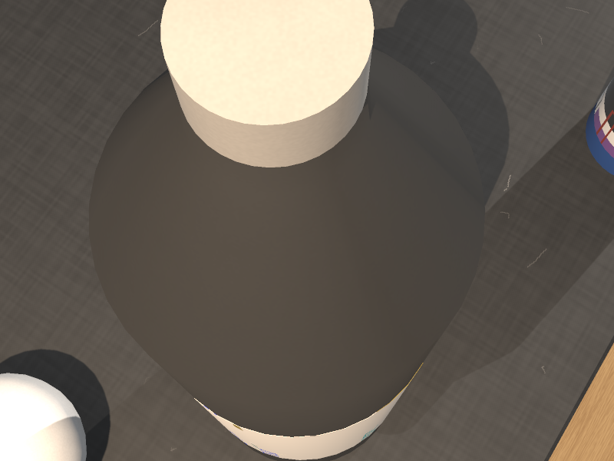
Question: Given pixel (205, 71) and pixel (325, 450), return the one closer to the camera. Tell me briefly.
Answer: Going with pixel (205, 71).

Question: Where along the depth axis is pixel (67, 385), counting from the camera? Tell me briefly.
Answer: Around 42.5 cm.

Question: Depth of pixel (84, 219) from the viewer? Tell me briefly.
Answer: Estimated at 44.9 cm.

